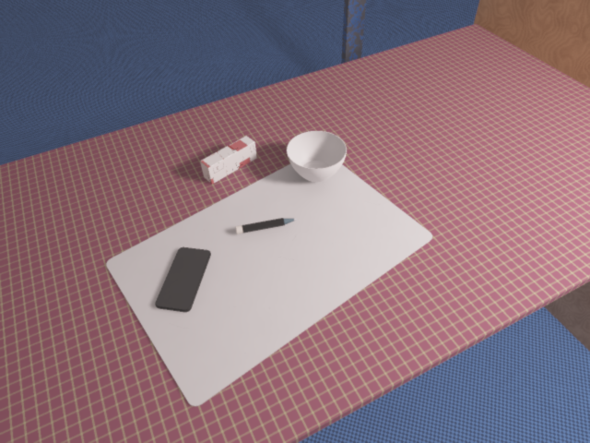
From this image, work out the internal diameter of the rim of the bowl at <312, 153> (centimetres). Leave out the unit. 14
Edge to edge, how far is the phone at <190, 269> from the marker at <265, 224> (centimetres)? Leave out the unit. 7
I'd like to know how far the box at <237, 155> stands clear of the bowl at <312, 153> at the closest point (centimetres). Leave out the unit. 10
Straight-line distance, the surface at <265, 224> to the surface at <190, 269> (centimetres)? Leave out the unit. 19
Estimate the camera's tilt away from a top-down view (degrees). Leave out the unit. 42
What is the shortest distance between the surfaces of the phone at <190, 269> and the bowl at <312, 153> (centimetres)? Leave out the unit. 28
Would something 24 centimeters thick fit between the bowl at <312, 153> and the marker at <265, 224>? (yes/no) No.
